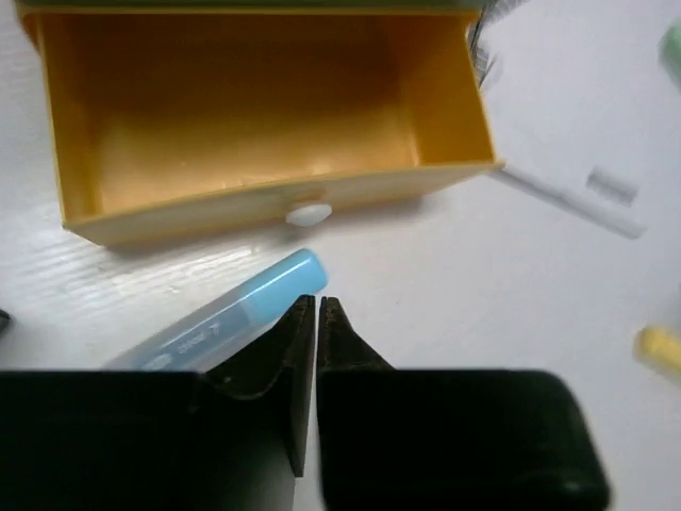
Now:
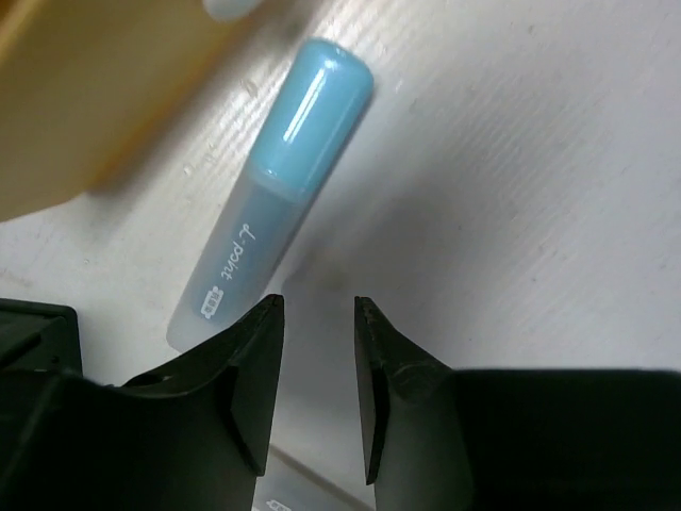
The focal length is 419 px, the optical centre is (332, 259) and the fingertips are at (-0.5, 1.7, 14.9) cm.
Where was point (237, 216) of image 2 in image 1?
[215, 315]
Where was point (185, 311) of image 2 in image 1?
[122, 365]
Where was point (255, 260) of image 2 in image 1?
[208, 348]
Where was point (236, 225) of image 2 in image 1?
[211, 320]
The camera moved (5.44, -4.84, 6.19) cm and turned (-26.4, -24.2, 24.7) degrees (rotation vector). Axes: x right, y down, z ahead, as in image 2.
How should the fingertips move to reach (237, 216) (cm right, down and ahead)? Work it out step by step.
Same point in image 1: (215, 315)
Lens distortion: small
With the camera's turn undone = (215, 315) rotated by (26.4, 24.2, -24.7) degrees = (384, 127)
Shift in x = 384 - 237 = 147 px
Pixels from centre = 384 - 332 = 52 px
Depth = (focal length * move right - pixels from centre * move ahead) / shift = (419 * 5.44 - 52 * 6.19) / 147 = (2279.36 - 321.88) / 147 = 1957.48 / 147 = 13.3 cm
Right of the camera = (x - centre x) * depth / focal length = (237 - 332) * 13.3 / 419 = -3.0 cm
Down from the camera = (y - centre y) * depth / focal length = (216 - 259) * 13.3 / 419 = -1.4 cm
Offset = (right, down, depth) - fingertips = (-3.0, -1.4, 13.3) - (-0.5, 1.7, 14.9) = (-2.5, -3.1, -1.6) cm
Would the fingertips close on that exact spot? no
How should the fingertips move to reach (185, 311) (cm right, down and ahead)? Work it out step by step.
Same point in image 1: (122, 365)
Lens distortion: small
With the camera's turn undone = (122, 365) rotated by (26.4, 24.2, -24.7) degrees = (331, 204)
Shift in x = 331 - 185 = 146 px
Pixels from centre = 331 - 332 = -1 px
Depth = (focal length * move right - pixels from centre * move ahead) / shift = (419 * 5.44 - (-1) * 6.19) / 146 = (2279.36 - (-6.19)) / 146 = 2285.55 / 146 = 15.7 cm
Right of the camera = (x - centre x) * depth / focal length = (185 - 332) * 15.7 / 419 = -5.5 cm
Down from the camera = (y - centre y) * depth / focal length = (311 - 259) * 15.7 / 419 = 1.9 cm
Offset = (right, down, depth) - fingertips = (-5.5, 1.9, 15.7) - (-0.5, 1.7, 14.9) = (-5.0, 0.2, 0.8) cm
Would the fingertips close on that exact spot? no
